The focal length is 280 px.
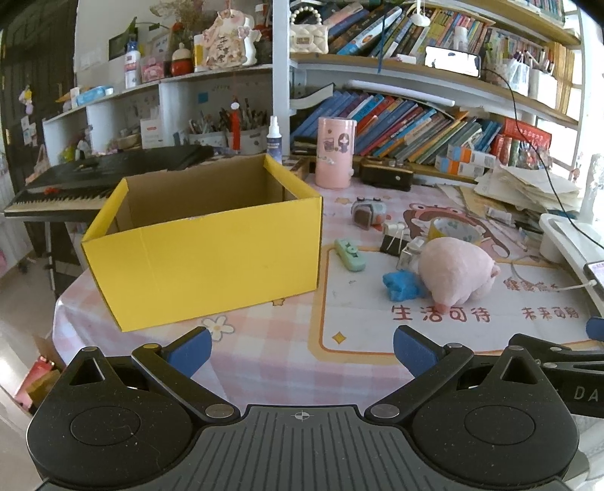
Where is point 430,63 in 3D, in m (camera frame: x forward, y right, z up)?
(0.548, 0.331, 0.512)

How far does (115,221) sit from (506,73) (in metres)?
0.886

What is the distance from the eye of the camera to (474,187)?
65.8 centimetres

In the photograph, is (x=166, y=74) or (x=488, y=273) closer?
(x=488, y=273)

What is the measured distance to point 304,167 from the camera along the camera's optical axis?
0.652 meters

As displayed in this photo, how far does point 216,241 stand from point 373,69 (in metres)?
0.705

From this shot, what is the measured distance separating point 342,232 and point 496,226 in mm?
353

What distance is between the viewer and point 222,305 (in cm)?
28.8

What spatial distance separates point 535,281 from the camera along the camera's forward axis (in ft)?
1.128

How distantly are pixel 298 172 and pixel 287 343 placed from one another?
0.436 m

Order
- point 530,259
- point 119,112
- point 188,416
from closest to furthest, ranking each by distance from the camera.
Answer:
point 188,416 → point 530,259 → point 119,112

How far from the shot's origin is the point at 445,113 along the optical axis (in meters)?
0.639

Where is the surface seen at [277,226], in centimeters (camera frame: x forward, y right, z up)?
(26.2, -2.5, 3.1)

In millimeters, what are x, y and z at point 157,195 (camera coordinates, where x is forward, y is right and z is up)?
(384, -226, 99)

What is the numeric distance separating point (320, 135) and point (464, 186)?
41.4 centimetres

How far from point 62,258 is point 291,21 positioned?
206.5 centimetres

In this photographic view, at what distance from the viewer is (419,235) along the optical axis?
45.1 cm

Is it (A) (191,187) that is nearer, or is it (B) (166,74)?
(A) (191,187)

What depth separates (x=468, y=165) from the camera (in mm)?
662

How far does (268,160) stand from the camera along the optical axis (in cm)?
40.1

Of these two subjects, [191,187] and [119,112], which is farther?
[119,112]

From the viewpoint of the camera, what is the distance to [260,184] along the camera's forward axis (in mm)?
439

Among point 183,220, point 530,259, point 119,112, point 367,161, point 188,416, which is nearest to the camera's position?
point 188,416
